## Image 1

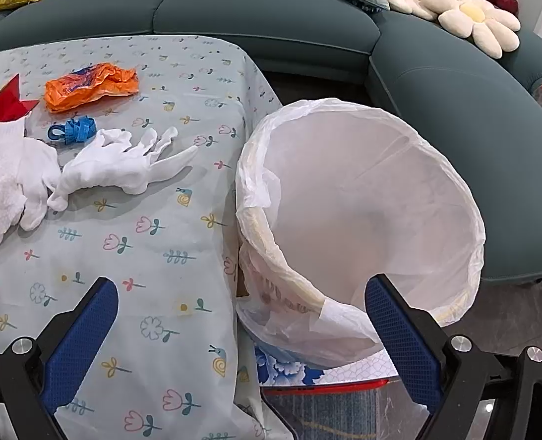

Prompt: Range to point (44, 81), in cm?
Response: 33.2

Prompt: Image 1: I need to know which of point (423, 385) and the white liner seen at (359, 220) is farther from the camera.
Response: white liner seen at (359, 220)

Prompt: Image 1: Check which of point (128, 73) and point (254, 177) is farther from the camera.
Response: point (128, 73)

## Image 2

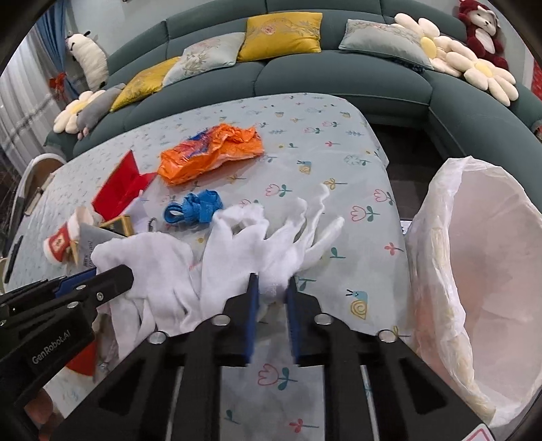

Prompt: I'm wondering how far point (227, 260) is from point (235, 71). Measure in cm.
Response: 89.1

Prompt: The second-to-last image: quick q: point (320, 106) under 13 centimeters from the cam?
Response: no

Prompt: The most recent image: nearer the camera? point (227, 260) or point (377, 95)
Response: point (227, 260)

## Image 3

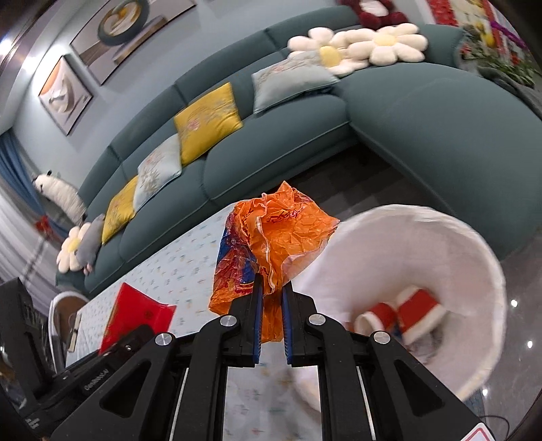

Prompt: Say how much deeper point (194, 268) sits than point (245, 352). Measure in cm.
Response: 34.2

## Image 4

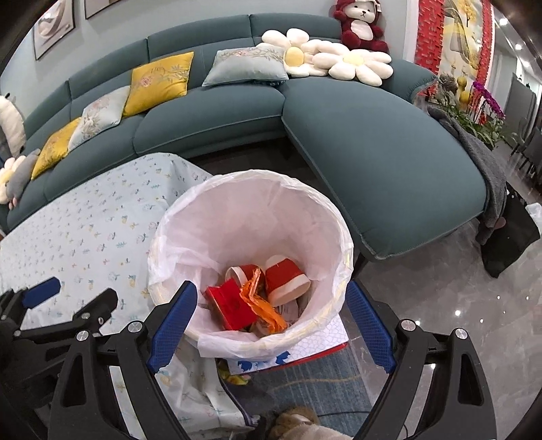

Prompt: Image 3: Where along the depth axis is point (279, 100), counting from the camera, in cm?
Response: 86.5

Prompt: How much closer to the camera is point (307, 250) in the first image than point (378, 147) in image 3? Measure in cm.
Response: 14.0

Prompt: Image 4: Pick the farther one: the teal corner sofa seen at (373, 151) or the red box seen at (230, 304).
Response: teal corner sofa

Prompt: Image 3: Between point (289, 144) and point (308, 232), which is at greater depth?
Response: point (289, 144)

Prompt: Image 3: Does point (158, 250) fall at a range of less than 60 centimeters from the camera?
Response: no

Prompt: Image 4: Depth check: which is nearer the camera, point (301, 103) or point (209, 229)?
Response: point (209, 229)

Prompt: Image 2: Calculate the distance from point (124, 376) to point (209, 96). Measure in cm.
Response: 87.8

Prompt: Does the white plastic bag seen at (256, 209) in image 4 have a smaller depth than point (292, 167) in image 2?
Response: no

